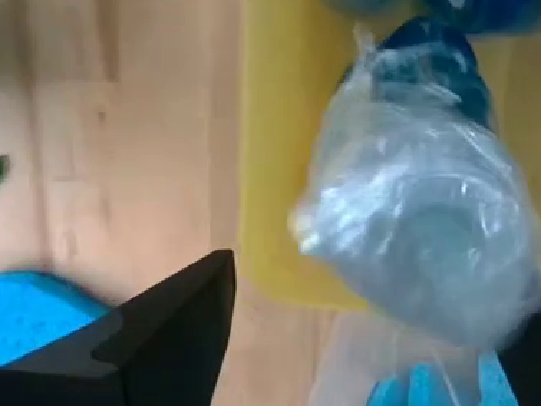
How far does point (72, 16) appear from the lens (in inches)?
8.85

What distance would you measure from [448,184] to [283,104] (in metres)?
0.14

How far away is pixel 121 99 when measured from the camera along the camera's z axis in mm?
231

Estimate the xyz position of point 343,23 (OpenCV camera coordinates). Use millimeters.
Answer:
(32, -77, 197)

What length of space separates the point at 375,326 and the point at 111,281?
142mm

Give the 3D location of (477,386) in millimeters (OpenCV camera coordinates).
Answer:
(101, 90, 218)

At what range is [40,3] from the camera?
0.742 feet

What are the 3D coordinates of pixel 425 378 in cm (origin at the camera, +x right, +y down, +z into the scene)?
(7.7, 8.7, 22.5)

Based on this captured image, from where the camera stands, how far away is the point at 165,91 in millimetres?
225

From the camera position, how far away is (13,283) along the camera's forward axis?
0.842 feet

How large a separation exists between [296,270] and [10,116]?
168mm

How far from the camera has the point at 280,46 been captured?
0.20 meters

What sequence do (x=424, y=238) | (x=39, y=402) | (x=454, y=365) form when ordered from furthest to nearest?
(x=454, y=365) → (x=424, y=238) → (x=39, y=402)

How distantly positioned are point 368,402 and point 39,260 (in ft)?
0.62

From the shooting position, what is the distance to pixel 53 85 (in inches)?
9.30

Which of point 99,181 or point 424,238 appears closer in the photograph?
point 424,238

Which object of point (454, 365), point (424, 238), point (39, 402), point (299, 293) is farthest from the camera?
point (454, 365)

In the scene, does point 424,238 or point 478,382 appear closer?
point 424,238

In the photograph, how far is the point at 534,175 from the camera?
0.652 feet

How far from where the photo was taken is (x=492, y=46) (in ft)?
0.62

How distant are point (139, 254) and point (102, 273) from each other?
0.03 m

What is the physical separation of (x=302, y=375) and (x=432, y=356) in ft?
0.23
